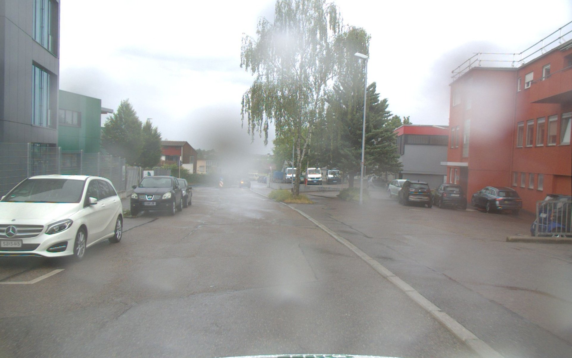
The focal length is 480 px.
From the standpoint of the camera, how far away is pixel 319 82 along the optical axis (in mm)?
32235

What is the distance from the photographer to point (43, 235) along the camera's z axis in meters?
8.26

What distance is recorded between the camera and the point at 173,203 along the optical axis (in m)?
19.8

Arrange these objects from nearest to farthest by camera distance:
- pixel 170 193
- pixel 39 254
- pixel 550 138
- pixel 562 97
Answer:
pixel 39 254 → pixel 170 193 → pixel 562 97 → pixel 550 138

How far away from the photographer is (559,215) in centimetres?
1359

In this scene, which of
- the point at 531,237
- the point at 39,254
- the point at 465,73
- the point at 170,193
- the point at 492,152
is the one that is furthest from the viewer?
the point at 465,73

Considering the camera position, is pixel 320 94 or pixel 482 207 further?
pixel 320 94

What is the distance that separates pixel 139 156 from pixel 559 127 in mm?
38852

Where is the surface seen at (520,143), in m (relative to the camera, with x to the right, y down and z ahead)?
(16.49, -2.21, 34.43)

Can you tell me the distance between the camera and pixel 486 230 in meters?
17.5

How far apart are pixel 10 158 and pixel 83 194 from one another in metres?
7.22

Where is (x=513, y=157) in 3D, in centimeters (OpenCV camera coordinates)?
(1611, -126, 3478)

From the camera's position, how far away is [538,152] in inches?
1196

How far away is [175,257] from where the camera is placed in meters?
9.46

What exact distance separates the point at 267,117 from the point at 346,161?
20.0ft

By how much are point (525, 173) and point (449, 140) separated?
408 inches

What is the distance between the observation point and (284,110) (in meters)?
30.7

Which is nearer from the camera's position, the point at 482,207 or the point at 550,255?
the point at 550,255

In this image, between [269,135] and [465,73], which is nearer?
[269,135]

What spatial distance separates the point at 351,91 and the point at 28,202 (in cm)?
2411

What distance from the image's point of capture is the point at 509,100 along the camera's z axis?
34764 millimetres

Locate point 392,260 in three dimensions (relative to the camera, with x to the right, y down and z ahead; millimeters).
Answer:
(1924, 1521, 9080)

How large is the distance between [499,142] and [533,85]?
326 inches
